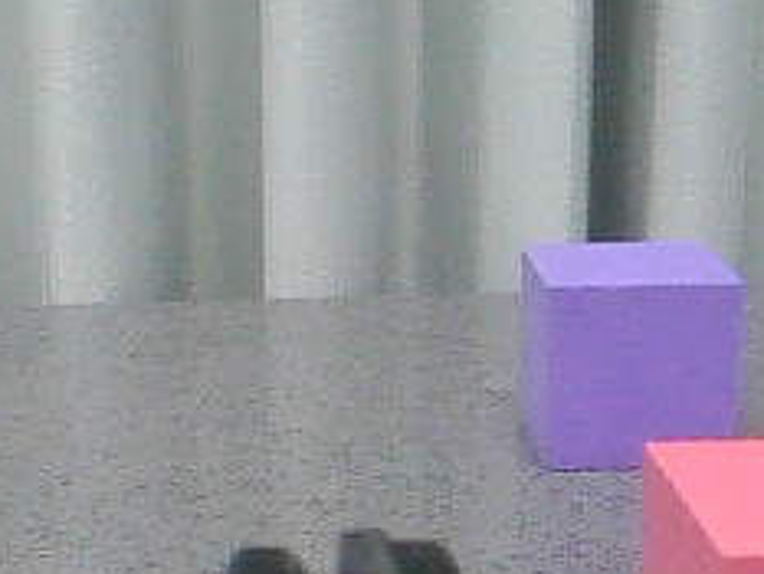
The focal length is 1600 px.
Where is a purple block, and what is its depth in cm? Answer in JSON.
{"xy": [631, 323], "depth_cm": 49.2}
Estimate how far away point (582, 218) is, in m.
0.720
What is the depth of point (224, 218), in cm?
73.0
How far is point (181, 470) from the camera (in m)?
0.506
